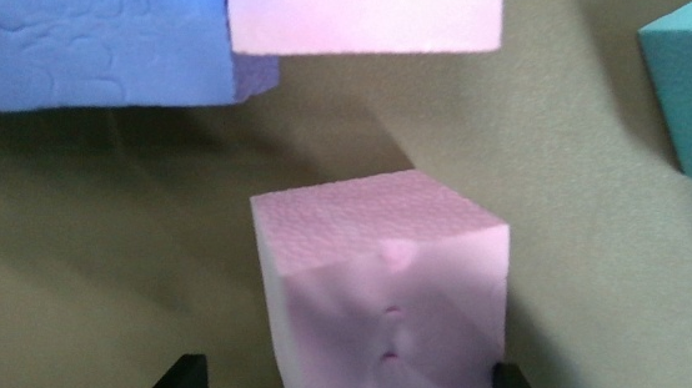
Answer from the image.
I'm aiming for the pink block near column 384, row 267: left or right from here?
right

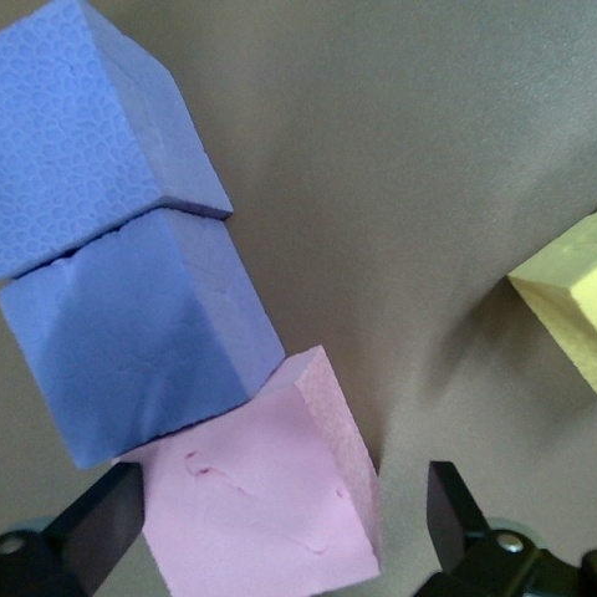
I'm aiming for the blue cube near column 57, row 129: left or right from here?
left

